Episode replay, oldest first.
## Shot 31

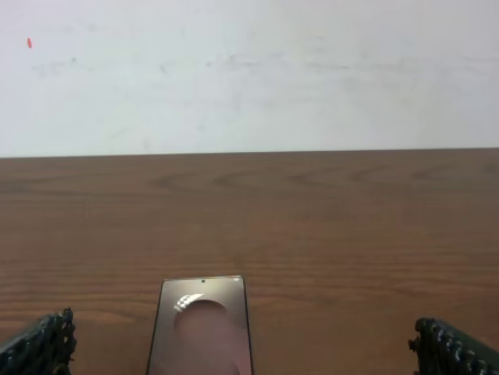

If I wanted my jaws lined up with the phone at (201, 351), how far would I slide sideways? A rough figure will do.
Close to 40 millimeters left.
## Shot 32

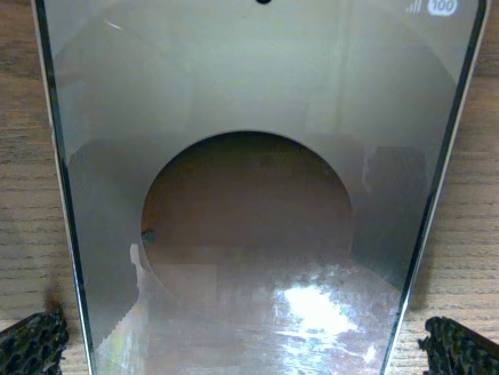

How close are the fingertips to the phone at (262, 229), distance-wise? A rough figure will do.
The gap is 30 millimeters.
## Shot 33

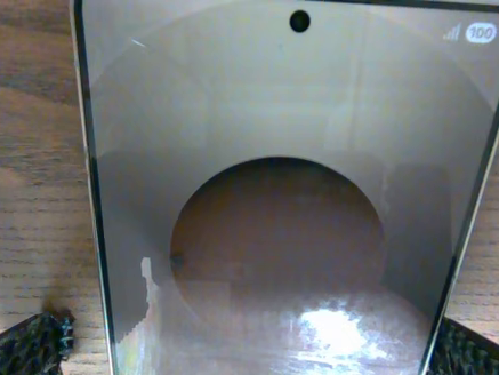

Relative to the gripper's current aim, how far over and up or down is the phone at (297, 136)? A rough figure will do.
It needs 9 millimeters right and 54 millimeters up.
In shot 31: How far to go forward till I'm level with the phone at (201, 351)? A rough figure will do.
139 millimeters ahead.
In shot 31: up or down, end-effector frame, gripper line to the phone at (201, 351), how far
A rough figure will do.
Shift 157 millimeters down to line up.
